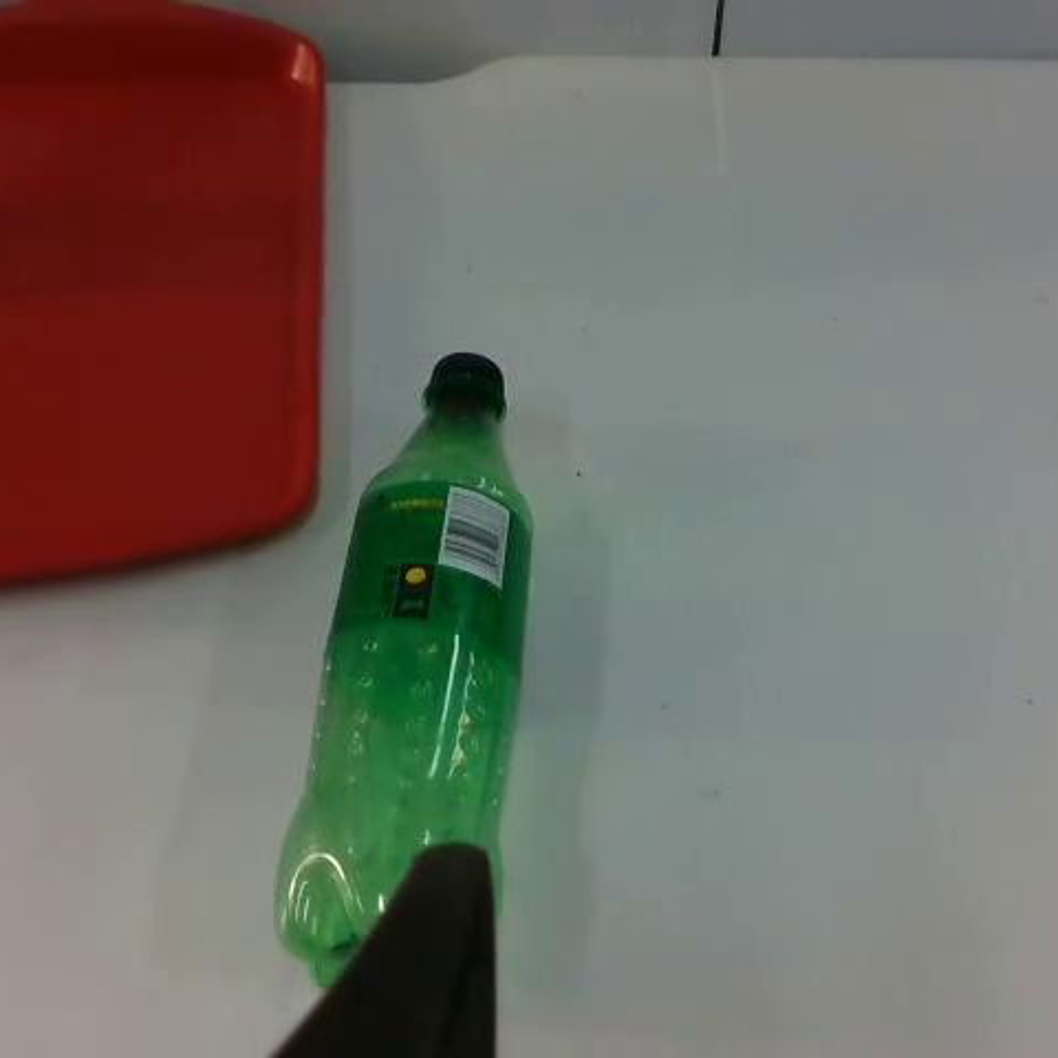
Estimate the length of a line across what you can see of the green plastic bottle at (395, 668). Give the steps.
True size ≈ 6.2 cm
Edge pixels: (324, 653), (518, 696)
Apparent size = sqrt((518 - 324)^2 + (696 - 653)^2) = 199 px
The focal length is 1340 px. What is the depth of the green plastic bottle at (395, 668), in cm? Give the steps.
Distance from the camera = focal length * true size / apparent size = 1340 * 6.2 / 199 = 41.7 cm
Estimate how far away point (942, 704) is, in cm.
46.2
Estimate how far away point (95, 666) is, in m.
0.470
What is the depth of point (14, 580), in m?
0.493
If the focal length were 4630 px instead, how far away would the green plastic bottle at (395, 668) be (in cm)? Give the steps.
Distance from the camera = focal length * true size / apparent size = 4630 * 6.2 / 199 = 144.3 cm
